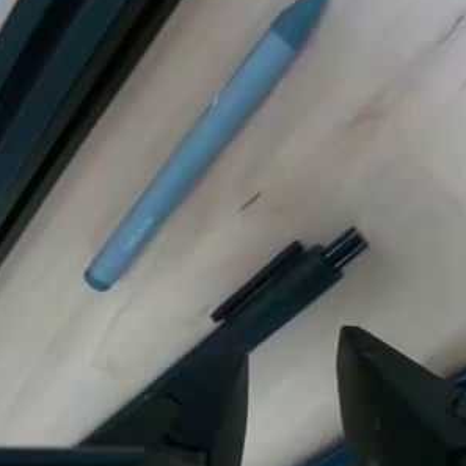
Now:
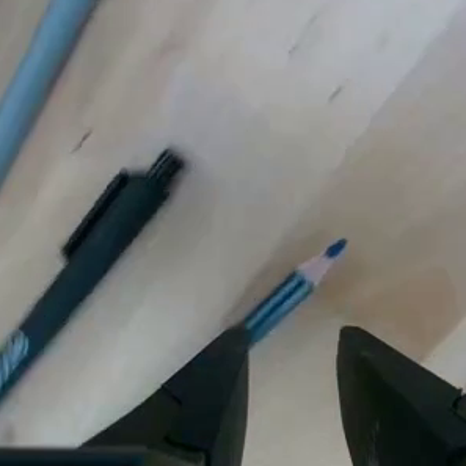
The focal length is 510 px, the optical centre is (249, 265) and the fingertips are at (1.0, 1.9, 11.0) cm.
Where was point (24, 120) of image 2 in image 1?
[196, 172]
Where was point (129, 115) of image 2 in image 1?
[311, 182]
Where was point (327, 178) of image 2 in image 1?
out of view
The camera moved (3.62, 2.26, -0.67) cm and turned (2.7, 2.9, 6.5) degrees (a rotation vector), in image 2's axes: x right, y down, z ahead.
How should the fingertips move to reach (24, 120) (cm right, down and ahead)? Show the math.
In image 1: (196, 172)
Lens distortion: small
With the camera's turn undone = (196, 172) rotated by (-2.7, -2.9, -6.5) degrees = (161, 204)
Parallax in x = 161 − 24 = 137 px
Pixels from centre = 161 − 249 = -88 px
Depth = (focal length × move right − pixels from centre × move ahead) ÷ parallax = (510 × 3.62 − (-88) × (-0.67)) ÷ 137 = (1846.2 − 58.96) ÷ 137 = 1787.24 ÷ 137 = 13.0 cm
Right of the camera = (x − centre x) × depth ÷ focal length = (24 − 249) × 13.0 ÷ 510 = -5.7 cm
Down from the camera = (y − centre y) × depth ÷ focal length = (120 − 265) × 13.0 ÷ 510 = -3.7 cm
Offset = (right, down, depth) − fingertips = (-5.7, -3.7, 13.0) − (1.0, 1.9, 11.0) = (-6.7, -5.6, 2.0) cm
Between the fingers? no
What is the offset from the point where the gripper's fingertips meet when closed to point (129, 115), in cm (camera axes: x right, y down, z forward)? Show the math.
In image 1: (311, 182)
Lens distortion: small
With the camera's turn undone = (311, 182) rotated by (-2.7, -2.9, -6.5) degrees = (276, 202)
Parallax in x = 276 − 129 = 147 px
Pixels from centre = 276 − 249 = 27 px
Depth = (focal length × move right − pixels from centre × move ahead) ÷ parallax = (510 × 3.62 − 27 × (-0.67)) ÷ 147 = (1846.2 − (-18.09)) ÷ 147 = 1864.29 ÷ 147 = 12.7 cm
Right of the camera = (x − centre x) × depth ÷ focal length = (129 − 249) × 12.7 ÷ 510 = -3.0 cm
Down from the camera = (y − centre y) × depth ÷ focal length = (115 − 265) × 12.7 ÷ 510 = -3.7 cm
Offset = (right, down, depth) − fingertips = (-3.0, -3.7, 12.7) − (1.0, 1.9, 11.0) = (-4.0, -5.6, 1.7) cm
Between the fingers? no
